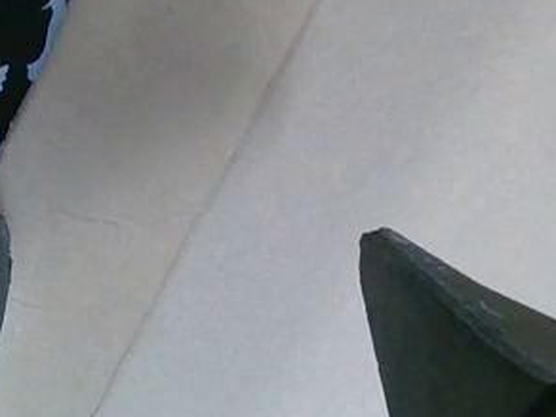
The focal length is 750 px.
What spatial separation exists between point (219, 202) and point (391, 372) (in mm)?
72

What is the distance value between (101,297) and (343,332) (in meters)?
0.08

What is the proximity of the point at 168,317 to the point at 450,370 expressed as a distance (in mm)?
112

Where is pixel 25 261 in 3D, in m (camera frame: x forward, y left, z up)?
(0.173, 0.060, -0.013)

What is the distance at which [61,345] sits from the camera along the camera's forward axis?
191 mm

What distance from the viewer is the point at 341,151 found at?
19.1 centimetres

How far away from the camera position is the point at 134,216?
0.584 ft

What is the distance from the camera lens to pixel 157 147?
0.17 meters

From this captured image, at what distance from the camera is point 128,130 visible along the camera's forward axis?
0.542 feet

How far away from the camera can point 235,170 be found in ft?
0.60

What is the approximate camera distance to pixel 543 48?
0.20m

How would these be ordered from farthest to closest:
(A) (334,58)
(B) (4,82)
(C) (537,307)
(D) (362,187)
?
(C) (537,307) > (D) (362,187) > (A) (334,58) > (B) (4,82)

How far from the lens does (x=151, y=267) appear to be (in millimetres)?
189

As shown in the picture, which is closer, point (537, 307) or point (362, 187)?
point (362, 187)

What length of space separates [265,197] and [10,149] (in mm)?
65

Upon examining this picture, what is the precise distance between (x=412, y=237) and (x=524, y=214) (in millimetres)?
38

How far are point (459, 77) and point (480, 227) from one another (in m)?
0.05

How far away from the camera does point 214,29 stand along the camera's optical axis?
160 millimetres

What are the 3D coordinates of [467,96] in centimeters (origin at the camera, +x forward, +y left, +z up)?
(19.7, -4.9, 2.9)

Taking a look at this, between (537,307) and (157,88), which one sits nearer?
(157,88)

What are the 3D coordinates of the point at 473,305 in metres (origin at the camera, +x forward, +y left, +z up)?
(0.103, -0.026, -0.013)

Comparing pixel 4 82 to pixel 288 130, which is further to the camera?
pixel 288 130

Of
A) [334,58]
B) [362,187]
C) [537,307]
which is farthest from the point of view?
[537,307]
